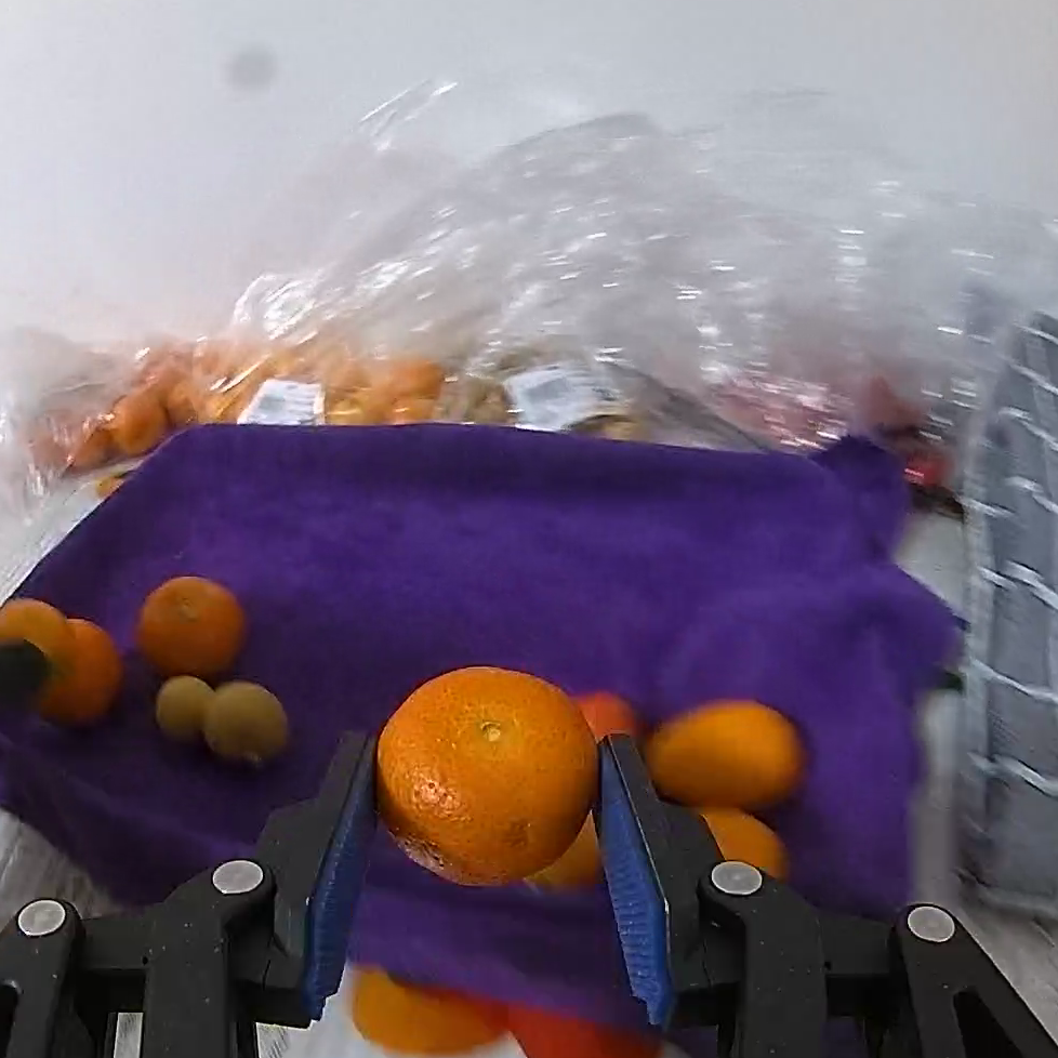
Q1. Pick the farther one: the orange fruit at (483, 755) or the purple cloth. Tell me briefly.
A1. the purple cloth

Q2. Give your best guess for how wide the orange fruit at (483, 755) is. Tell me briefly.
A2. I'd say 1.4 in.

Q3. What is the direct line distance between the purple cloth at (675, 580) and the orange fruit at (483, 755)? Tell me briefly.
A3. Best guess: 6.7 in.

